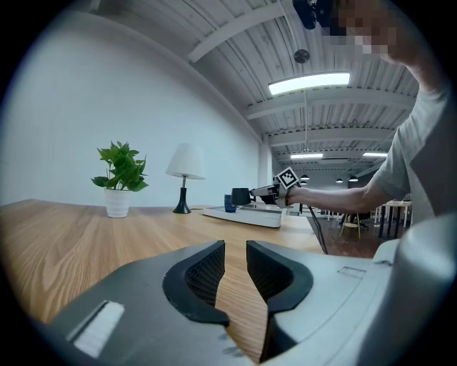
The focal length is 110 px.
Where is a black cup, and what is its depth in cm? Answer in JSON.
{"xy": [240, 194], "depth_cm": 38.9}
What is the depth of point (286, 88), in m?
1.13
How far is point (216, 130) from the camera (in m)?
1.40
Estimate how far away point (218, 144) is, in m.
1.44
